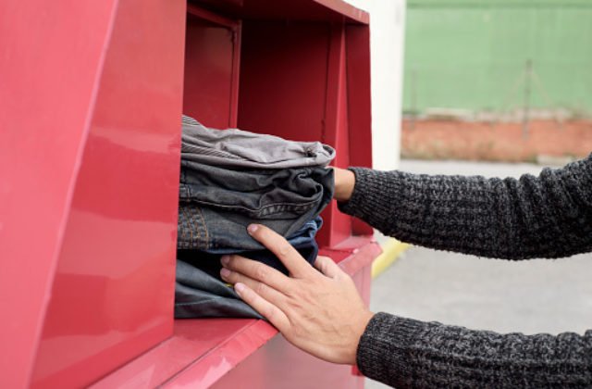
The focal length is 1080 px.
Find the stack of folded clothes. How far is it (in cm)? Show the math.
Position in the image: (238, 203)
Edge pixels: (175, 316), (284, 140)
Apparent span = √((284 − 175)² + (316 − 140)²) = 207 px
Real span ≈ 24.3 cm
Distance from the camera = focal length × real span / apparent span = 1080 × 24.3 / 207 = 126.8 cm
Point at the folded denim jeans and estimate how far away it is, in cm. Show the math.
Position in the image: (246, 204)
Edge pixels: (179, 215), (333, 189)
Apparent span = √((333 − 179)² + (215 − 189)²) = 156 px
Real span ≈ 18.3 cm
Distance from the camera = focal length × real span / apparent span = 1080 × 18.3 / 156 = 126.7 cm
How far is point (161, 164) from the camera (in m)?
1.12
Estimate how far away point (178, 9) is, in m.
1.13
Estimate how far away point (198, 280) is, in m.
1.26
